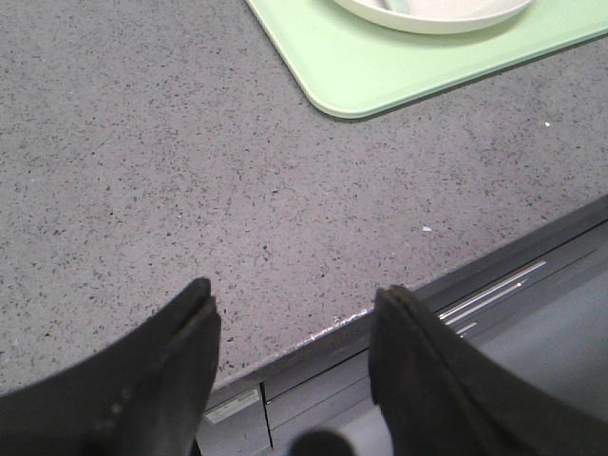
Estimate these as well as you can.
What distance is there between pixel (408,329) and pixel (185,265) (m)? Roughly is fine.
0.21 m
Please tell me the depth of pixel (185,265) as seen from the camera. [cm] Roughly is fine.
28 cm
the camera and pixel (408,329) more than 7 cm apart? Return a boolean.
true
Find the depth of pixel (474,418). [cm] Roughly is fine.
7 cm
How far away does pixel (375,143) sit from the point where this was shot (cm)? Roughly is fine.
33 cm
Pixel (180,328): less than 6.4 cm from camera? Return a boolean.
false
